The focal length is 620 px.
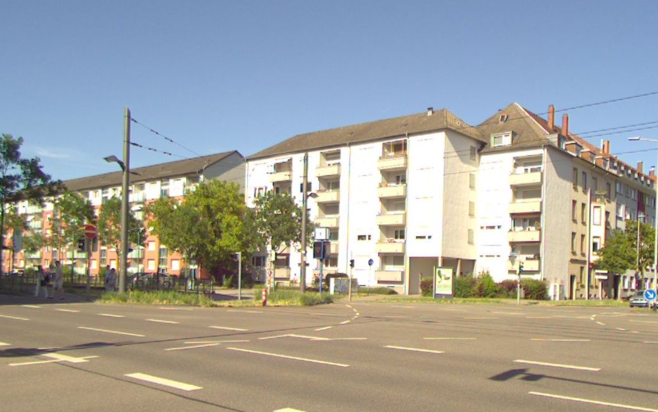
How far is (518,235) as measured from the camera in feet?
193

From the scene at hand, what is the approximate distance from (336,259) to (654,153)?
34149 mm

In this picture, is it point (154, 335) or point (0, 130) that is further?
point (0, 130)

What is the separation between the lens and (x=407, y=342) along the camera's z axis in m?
12.9

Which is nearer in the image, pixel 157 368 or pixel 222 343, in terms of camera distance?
pixel 157 368

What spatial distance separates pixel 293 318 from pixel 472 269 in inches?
1811

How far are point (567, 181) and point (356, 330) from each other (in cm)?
5456

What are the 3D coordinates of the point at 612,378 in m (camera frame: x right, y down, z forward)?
(4.19, 2.45, 9.02)

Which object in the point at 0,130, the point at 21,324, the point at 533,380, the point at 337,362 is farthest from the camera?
the point at 0,130

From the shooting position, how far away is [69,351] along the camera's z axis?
10.3 m

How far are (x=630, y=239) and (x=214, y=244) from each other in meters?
44.2

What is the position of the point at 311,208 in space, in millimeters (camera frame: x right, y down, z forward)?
(-1944, 352, 67568)

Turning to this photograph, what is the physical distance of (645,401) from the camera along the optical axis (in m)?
7.27

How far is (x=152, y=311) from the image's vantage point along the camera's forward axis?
20088mm

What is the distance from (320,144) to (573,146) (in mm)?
26770

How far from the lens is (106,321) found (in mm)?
16026

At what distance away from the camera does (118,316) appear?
17.8 m

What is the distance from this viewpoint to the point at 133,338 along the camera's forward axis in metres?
12.4

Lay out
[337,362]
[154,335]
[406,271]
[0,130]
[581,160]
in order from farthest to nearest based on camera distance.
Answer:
[581,160] > [406,271] > [0,130] > [154,335] > [337,362]

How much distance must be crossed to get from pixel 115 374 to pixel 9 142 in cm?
3287

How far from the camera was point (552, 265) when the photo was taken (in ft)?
198

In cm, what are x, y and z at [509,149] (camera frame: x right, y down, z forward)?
(1742, -514, 6098)

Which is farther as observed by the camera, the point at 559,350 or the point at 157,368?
the point at 559,350
